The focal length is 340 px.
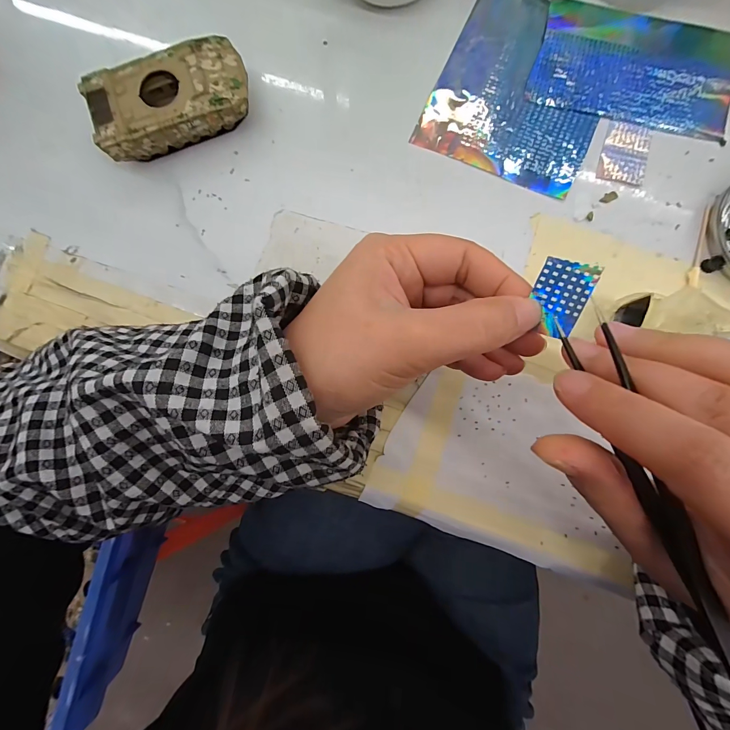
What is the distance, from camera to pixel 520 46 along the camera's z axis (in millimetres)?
219

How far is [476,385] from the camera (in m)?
0.205

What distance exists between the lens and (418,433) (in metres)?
0.203

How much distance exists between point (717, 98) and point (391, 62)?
0.684 ft

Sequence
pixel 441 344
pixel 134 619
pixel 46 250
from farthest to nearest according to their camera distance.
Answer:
pixel 134 619, pixel 46 250, pixel 441 344

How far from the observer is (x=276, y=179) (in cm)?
22.3

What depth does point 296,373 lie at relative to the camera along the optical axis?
0.382 ft

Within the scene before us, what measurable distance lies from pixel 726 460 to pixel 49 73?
17.80 inches

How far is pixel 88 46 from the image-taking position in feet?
0.894

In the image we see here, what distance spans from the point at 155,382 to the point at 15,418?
0.358ft

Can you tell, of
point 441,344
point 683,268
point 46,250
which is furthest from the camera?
point 46,250

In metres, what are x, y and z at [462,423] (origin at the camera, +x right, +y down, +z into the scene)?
(0.059, 0.035, 0.202)

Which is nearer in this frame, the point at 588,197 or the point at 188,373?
the point at 188,373

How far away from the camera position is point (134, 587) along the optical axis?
0.433 m

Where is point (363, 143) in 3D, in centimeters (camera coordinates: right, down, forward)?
(-0.1, -14.7, 22.2)

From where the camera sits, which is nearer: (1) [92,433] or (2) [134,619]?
(1) [92,433]

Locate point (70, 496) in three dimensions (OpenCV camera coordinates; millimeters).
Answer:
(-136, 61, 155)

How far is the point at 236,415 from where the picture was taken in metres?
0.125

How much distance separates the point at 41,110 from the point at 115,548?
1.344ft

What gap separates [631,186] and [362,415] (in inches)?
8.68

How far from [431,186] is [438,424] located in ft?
0.497

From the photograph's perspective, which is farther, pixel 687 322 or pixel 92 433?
pixel 687 322

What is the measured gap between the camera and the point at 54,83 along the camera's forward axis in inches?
10.26
